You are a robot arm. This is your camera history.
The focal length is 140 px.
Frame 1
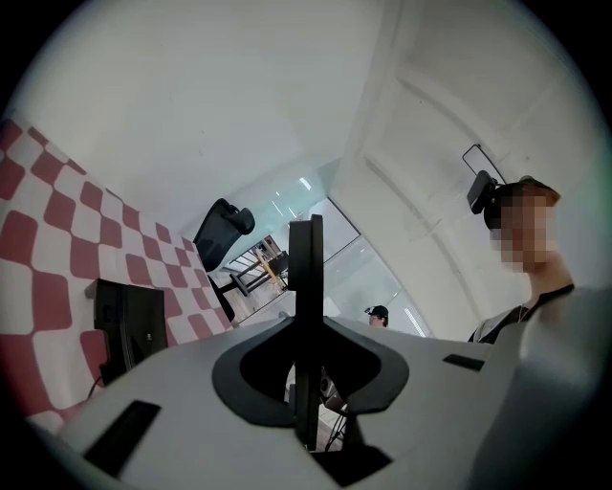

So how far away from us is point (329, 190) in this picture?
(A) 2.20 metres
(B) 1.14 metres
A
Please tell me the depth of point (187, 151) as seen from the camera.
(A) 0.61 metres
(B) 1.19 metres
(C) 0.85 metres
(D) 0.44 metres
A
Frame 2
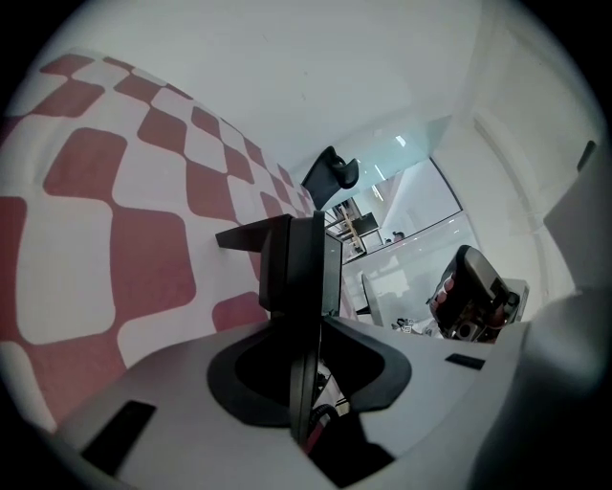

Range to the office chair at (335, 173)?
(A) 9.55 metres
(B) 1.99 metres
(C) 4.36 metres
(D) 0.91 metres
D
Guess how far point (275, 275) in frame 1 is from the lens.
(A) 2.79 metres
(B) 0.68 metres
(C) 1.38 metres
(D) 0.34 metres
A
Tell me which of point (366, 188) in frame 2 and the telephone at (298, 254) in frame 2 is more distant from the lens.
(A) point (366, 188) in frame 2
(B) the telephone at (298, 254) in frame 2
A
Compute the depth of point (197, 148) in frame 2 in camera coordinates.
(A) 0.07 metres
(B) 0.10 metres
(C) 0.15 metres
C
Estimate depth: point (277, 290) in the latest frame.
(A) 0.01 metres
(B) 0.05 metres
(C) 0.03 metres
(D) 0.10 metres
D
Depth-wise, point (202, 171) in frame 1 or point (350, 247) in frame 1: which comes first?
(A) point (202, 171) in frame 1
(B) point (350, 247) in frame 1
A
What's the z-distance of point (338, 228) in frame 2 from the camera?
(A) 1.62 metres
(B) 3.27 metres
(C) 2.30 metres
B
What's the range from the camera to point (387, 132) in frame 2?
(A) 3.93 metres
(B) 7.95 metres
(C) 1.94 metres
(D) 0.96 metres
D
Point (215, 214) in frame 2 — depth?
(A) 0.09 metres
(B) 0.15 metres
B
